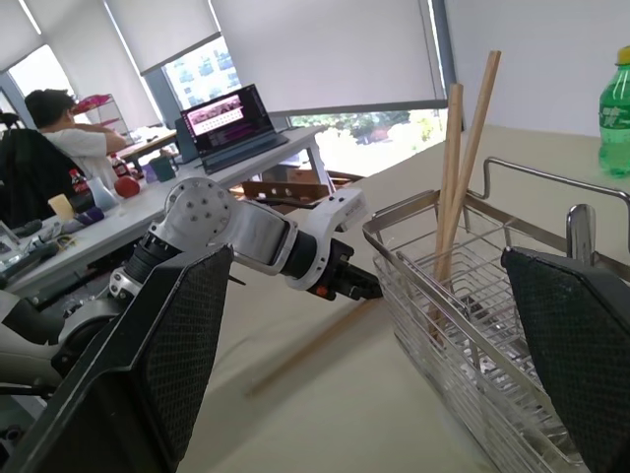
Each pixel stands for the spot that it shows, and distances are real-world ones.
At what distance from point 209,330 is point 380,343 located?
1.101 feet

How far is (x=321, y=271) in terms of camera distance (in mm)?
384

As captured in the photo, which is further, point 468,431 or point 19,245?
point 19,245

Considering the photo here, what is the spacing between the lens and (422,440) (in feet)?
0.963

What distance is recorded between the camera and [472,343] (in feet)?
0.673

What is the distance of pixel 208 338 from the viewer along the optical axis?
0.082 meters

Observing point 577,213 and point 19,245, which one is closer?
point 577,213

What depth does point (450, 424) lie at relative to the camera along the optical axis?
0.298 meters

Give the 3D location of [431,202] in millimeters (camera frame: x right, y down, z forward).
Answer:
(99, -28, 317)

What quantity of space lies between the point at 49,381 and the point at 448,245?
37.5 centimetres

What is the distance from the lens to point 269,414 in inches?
14.28

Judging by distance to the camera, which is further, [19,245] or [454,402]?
[19,245]

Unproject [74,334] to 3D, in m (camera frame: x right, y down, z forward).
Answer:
(-0.210, 0.087, 0.342)

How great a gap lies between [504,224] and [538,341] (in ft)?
0.675

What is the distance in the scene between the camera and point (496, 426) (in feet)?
0.762

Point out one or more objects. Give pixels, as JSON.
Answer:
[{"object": "person", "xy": [87, 144]}]

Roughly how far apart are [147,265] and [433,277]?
246 mm

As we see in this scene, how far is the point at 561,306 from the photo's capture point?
0.077m
